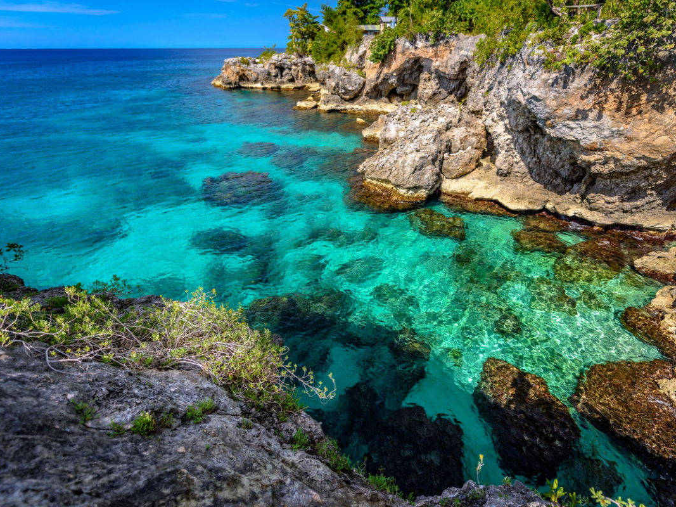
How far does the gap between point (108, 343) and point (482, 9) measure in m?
27.1

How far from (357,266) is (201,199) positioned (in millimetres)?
11597

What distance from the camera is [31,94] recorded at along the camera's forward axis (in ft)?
182

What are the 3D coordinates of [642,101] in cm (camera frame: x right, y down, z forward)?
(1156, -577, 1195)

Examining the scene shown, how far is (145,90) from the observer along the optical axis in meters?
60.9

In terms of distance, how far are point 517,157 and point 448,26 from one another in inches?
582

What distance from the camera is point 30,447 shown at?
11.2 feet

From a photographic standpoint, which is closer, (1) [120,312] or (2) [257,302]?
(1) [120,312]

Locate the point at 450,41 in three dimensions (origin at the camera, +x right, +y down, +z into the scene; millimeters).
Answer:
(9066, -16961, 25898)

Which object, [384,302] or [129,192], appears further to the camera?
[129,192]

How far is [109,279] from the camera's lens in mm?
14021

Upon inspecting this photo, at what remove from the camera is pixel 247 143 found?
3024 centimetres

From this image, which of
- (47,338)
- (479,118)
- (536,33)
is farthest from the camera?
(479,118)

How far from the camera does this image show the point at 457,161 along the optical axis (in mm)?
19453

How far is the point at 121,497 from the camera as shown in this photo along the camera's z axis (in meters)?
3.36

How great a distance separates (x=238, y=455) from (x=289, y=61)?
6688cm

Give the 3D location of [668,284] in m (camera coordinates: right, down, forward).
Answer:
(12.53, 1.17, 11.93)

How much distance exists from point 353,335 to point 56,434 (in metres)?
8.34

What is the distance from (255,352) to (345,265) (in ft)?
28.0

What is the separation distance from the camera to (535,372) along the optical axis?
372 inches

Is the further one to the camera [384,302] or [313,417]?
[384,302]

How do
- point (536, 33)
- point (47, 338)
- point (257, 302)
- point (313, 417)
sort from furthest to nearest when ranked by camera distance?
point (536, 33) → point (257, 302) → point (313, 417) → point (47, 338)

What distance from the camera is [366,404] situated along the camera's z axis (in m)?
9.04
